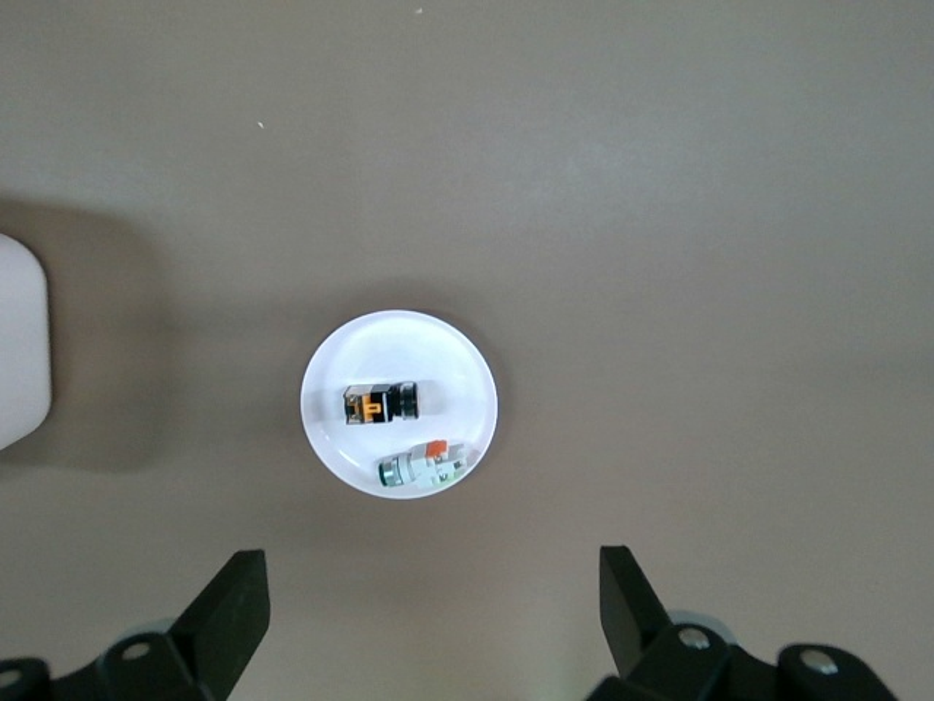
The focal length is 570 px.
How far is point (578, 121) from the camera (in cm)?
49.1
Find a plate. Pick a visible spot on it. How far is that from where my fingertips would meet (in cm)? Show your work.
Where the fingertips would meet: pixel (432, 558), depth ≈ 16.4 cm
Plate: pixel (394, 346), depth ≈ 53.1 cm
Forward = object depth − fingertip depth = 53.1 − 16.4 = 36.7 cm
Right of the fingertips ≈ -6.0 cm
Down from the fingertips ≈ -6.5 cm
Straight-line distance = √(forward² + right² + down²) = √(36.7² + (-6.0)² + (-6.5)²) = 37.8 cm
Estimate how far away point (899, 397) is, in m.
0.539
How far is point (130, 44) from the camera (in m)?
0.482
